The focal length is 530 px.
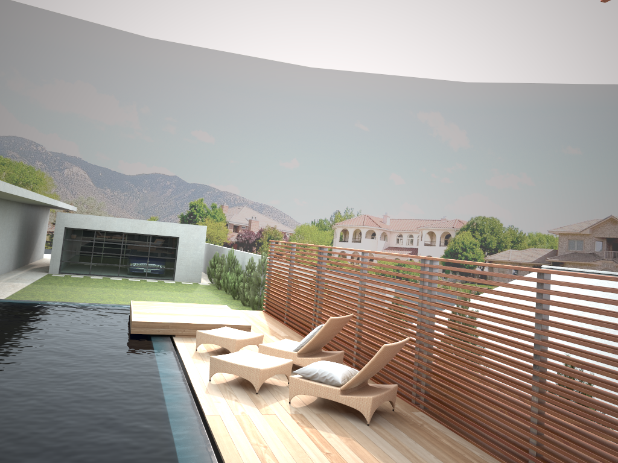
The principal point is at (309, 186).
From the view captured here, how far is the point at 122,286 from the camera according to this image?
21318 millimetres

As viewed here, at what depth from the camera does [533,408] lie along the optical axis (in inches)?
177

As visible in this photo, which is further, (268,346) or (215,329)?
(215,329)

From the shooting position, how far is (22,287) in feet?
59.6

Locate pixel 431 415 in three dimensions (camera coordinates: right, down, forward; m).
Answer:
(1.35, 2.51, 5.86)

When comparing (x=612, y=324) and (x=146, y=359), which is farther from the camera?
(x=146, y=359)

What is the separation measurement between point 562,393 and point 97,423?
13.1 ft

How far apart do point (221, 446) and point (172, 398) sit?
140cm

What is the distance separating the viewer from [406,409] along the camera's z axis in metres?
6.08

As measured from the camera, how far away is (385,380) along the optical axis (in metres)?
6.87

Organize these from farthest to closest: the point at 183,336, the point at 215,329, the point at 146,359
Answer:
the point at 183,336, the point at 215,329, the point at 146,359

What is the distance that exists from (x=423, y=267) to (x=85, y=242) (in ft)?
71.3

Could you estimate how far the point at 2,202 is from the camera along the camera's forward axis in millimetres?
20239

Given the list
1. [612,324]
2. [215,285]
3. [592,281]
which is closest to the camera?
[612,324]

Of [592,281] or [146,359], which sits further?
[592,281]

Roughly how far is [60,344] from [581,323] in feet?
33.7

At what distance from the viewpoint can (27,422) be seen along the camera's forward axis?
469 centimetres

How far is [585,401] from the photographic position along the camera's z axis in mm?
3984

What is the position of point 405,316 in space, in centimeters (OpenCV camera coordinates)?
(122, 164, 674)

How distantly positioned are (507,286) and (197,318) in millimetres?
6247

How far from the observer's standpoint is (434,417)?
5.78 metres

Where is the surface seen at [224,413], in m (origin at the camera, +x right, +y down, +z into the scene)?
(-0.85, 2.29, 5.38)

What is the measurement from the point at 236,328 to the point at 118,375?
304cm
